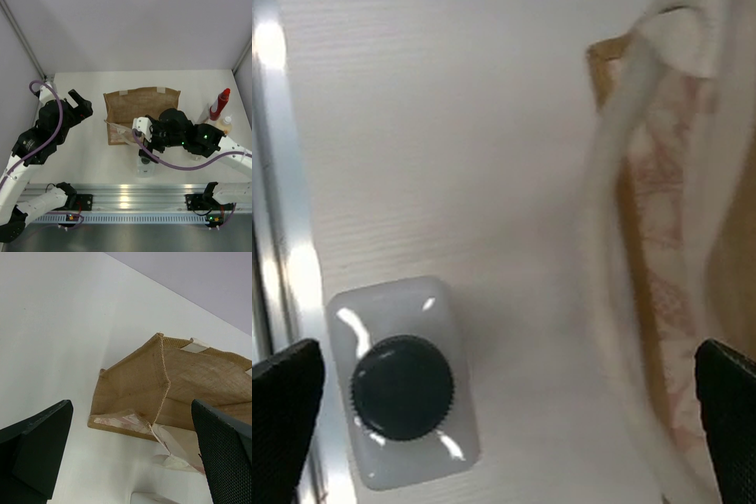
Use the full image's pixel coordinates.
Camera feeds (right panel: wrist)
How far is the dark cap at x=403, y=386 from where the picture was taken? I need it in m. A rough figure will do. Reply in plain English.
Measured from the camera, the dark cap at x=403, y=386 is 0.20 m away.
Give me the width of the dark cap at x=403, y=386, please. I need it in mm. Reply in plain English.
The dark cap at x=403, y=386 is roughly 35 mm across.
